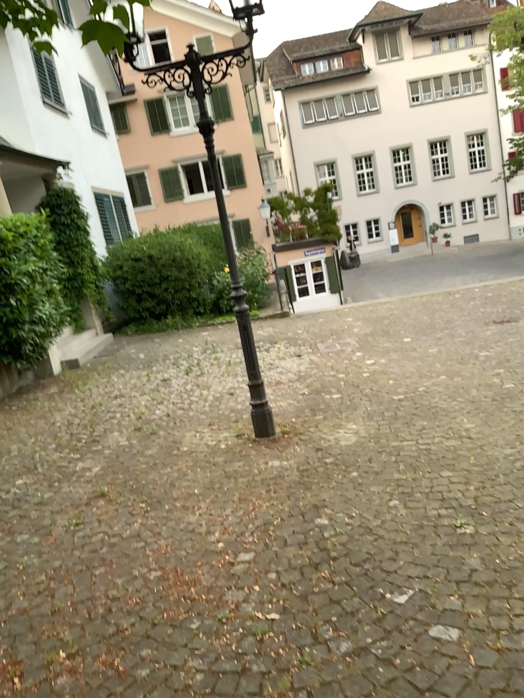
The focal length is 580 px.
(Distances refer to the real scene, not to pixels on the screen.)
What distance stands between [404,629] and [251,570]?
867 millimetres

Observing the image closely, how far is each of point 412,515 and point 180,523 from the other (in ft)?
4.47

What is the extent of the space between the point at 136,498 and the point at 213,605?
61.2 inches

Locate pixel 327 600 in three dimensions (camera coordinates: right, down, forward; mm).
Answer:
(277, 1087, 2510)

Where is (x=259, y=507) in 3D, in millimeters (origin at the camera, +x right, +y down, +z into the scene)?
(-23, 978, 3566)

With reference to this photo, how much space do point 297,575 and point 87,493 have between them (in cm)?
210

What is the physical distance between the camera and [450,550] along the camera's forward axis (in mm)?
2725

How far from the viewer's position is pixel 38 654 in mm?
2486

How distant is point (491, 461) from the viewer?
12.3ft

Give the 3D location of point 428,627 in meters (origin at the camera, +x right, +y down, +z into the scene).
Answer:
(0.63, 1.06, 2.22)

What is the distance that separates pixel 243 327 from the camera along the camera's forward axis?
15.2ft

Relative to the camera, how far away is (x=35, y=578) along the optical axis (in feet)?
10.3

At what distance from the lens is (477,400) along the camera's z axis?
500 cm

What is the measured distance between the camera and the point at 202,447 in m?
4.93

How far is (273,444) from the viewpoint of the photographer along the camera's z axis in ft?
15.4

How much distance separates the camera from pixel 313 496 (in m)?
3.60

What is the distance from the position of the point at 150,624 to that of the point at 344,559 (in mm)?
940
